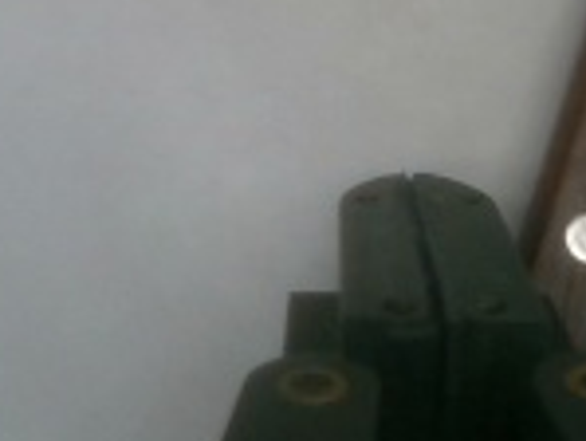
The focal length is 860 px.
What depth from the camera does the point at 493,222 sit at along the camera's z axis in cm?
8.7

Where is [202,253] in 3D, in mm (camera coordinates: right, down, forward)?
(-12, 4, 117)

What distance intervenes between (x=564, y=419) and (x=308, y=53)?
6.9 cm

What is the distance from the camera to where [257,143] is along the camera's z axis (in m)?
0.118

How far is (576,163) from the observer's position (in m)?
0.104

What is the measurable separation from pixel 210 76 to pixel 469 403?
0.064 m

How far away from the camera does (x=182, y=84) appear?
120 millimetres

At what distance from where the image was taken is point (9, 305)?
0.120m

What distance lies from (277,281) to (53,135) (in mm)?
38

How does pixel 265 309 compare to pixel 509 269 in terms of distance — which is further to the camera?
pixel 265 309

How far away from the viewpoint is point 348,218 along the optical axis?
90 mm

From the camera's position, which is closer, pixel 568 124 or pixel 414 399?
pixel 414 399

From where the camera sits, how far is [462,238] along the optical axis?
84 mm

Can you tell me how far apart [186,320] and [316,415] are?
5.2 centimetres

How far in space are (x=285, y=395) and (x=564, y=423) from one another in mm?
22

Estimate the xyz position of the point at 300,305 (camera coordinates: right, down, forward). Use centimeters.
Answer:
(0.1, 0.8, 8.7)

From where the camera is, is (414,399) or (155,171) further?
(155,171)

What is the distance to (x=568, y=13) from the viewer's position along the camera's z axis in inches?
4.50

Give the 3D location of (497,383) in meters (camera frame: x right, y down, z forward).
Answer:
(0.018, 0.014, 0.074)

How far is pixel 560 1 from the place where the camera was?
115 mm

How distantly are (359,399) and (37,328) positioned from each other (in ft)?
0.212
